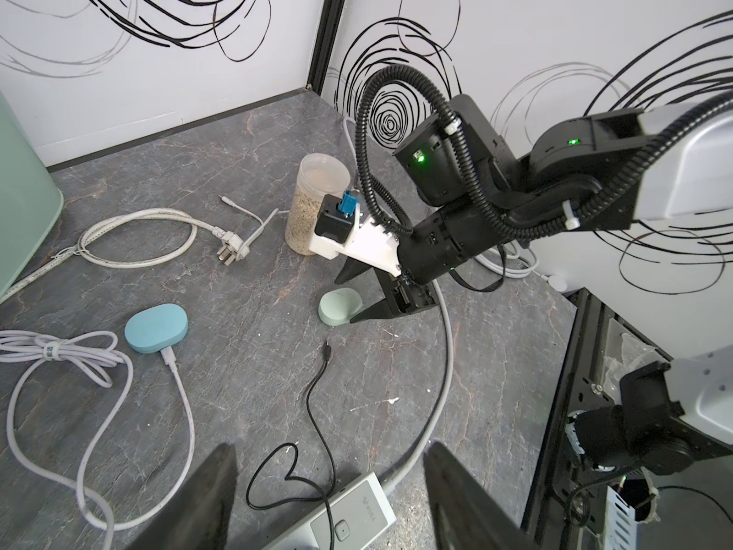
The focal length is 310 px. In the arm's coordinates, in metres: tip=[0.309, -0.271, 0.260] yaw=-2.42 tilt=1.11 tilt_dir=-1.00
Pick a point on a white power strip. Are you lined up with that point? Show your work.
White power strip: pixel (363, 514)
Going straight down, the gripper lands at: (253, 492)
Gap right in the picture ≈ 0.099 m
Gap up in the picture ≈ -0.016 m
Picture right, in the arm's axes = (cos(yaw), sin(yaw)) = (cos(-2.42), sin(-2.42)) = (-0.751, -0.661)
Picture up, in the arm's axes = (-sin(yaw), cos(yaw)) = (0.661, -0.751)
Move = gap right · picture right + gap up · picture up = 0.099 · (-0.751, -0.661) + (-0.016) · (0.661, -0.751) = (-0.085, -0.053) m
New position = tip + move = (0.309, -0.271) + (-0.085, -0.053) = (0.224, -0.324) m
Length of the move = √((-0.085)² + (-0.053)²) = 0.100 m
Lined up (within 0.02 m)? 0.100 ≥ 0.02, so no
